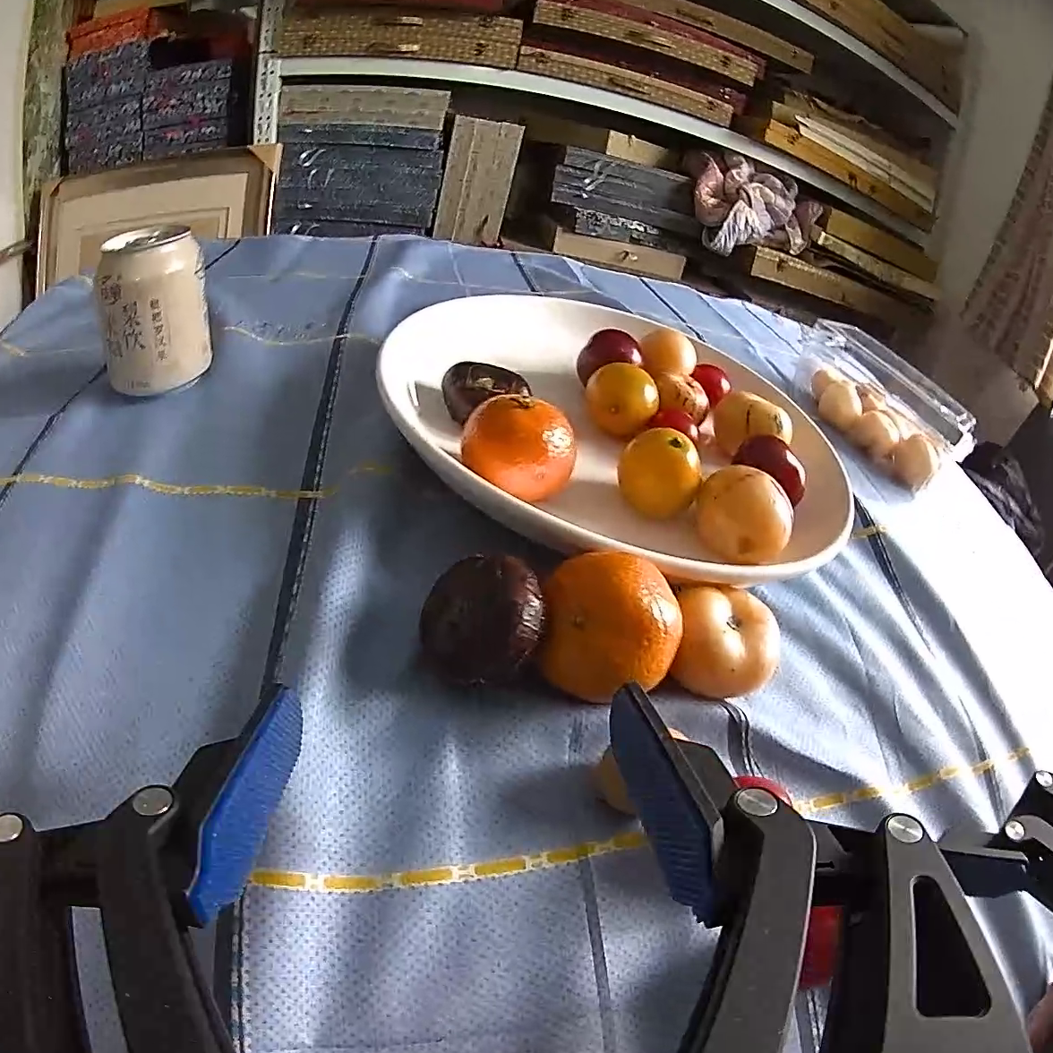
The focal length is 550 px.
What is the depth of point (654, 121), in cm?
93.8
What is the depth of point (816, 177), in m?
0.957
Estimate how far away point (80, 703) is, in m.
0.141
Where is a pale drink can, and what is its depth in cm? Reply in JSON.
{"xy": [153, 310], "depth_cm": 23.3}
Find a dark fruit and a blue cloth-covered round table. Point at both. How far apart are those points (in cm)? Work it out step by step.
Dark fruit: pixel (480, 619), depth ≈ 15.0 cm
Blue cloth-covered round table: pixel (52, 612), depth ≈ 16.2 cm
Gap across the image ≈ 15.6 cm
Depth gap = 16.2 − 15.0 = 1.2 cm
Straight-line distance = √(gap across the image² + depth gap²) = √(15.6² + 1.2²) = 15.6 cm
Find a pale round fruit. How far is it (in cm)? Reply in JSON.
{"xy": [724, 641], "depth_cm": 16.1}
